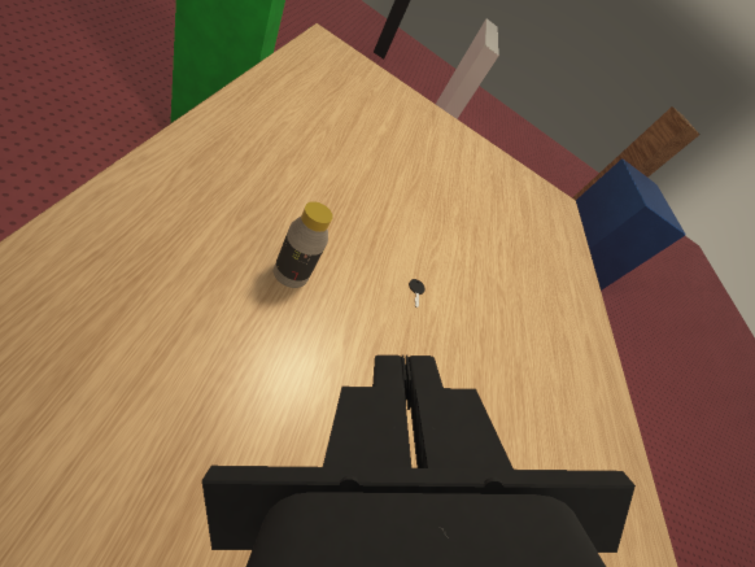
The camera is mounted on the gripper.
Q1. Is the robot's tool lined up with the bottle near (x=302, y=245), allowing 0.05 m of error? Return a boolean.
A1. false

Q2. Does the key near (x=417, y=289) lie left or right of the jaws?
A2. right

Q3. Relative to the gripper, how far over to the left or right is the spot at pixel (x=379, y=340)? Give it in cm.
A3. left: 1.8 cm

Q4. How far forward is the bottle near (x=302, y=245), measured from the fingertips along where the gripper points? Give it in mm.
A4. about 241 mm

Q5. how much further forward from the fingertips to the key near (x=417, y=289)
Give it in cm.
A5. about 37.8 cm

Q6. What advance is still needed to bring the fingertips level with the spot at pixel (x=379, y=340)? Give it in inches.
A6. about 11.1 in

